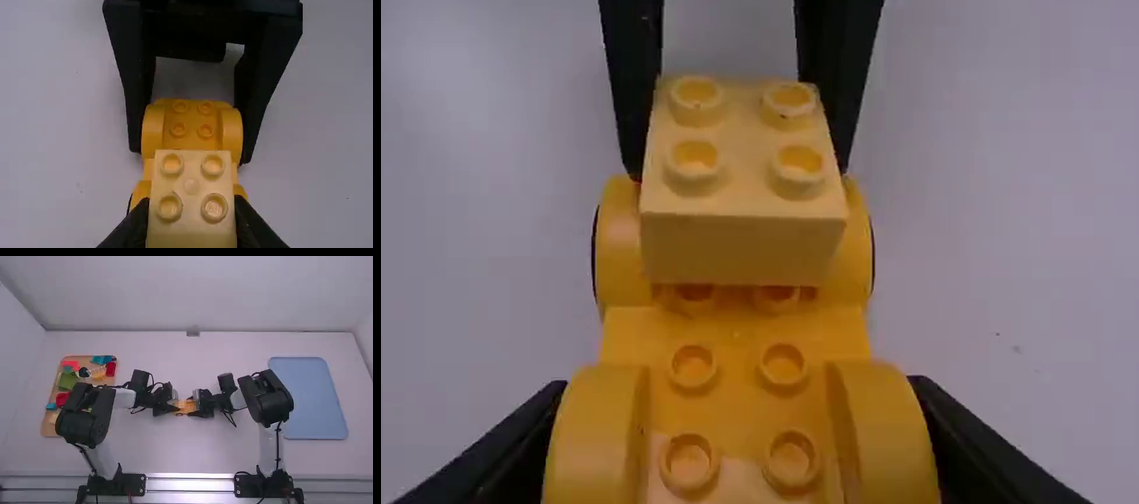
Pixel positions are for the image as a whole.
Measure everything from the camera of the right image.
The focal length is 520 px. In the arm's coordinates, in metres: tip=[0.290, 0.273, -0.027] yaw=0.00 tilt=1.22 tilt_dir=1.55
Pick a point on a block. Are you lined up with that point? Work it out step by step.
Block: pixel (742, 203)
Where the gripper would land, going straight down: (744, 409)
Error right in the image ~ -0.002 m
Error up in the image ~ 0.017 m
Image right, in the arm's axes = (cos(yaw), sin(yaw)) = (cos(0.00), sin(0.00)) = (1.000, 0.000)
Image up, in the arm's axes = (-sin(yaw), cos(yaw)) = (0.000, 1.000)
Move = error right * image right + error up * image up = -0.002 * (1.000, 0.000) + 0.017 * (0.000, 1.000) = (-0.002, 0.017) m
New position = tip + move = (0.290, 0.273) + (-0.002, 0.017) = (0.288, 0.290) m
Length of the move = sqrt((-0.002)**2 + 0.017**2) = 0.017 m
Lined up (within 0.02 m)? 0.017 < 0.02, so yes
